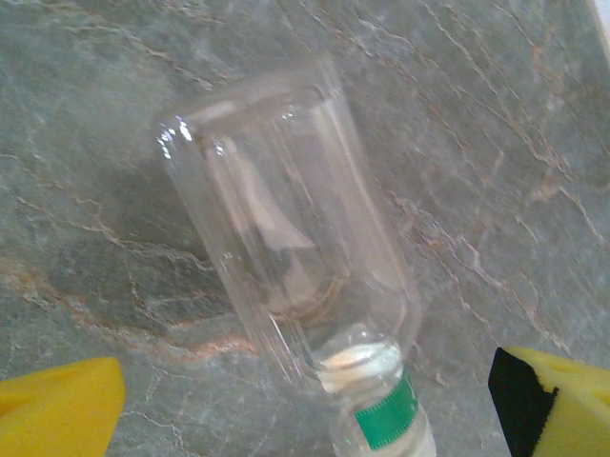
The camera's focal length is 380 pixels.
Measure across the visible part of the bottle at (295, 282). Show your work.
Physical span ≈ 8.3 cm
Edge pixels: (234, 305), (397, 246)
Span in pixels = √((397 - 234)² + (305 - 246)²) = 173 px
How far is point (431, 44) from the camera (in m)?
0.18
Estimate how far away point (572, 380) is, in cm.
7.1
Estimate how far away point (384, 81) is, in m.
0.17
